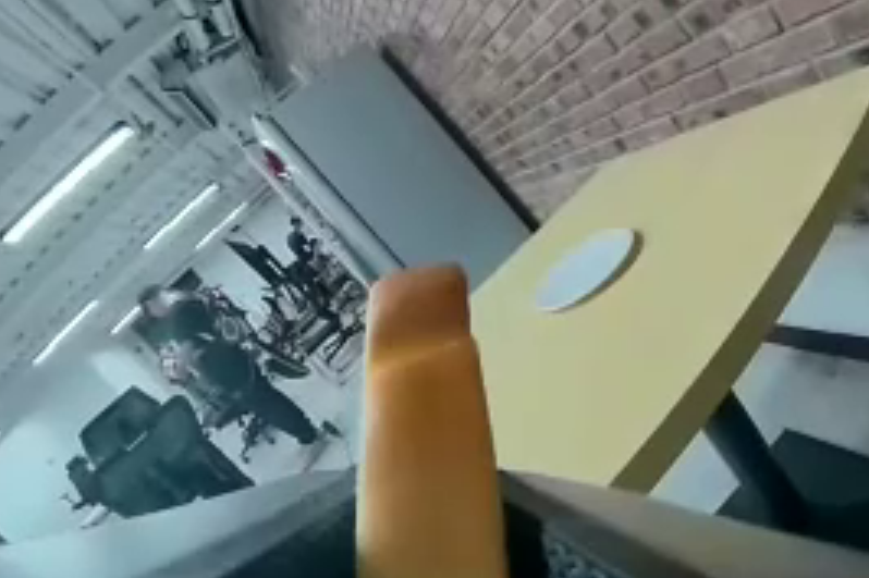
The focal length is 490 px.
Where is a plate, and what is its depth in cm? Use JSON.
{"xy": [583, 272], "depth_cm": 60.8}
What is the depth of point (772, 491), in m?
0.703
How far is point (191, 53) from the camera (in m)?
3.656
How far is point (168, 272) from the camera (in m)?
4.833
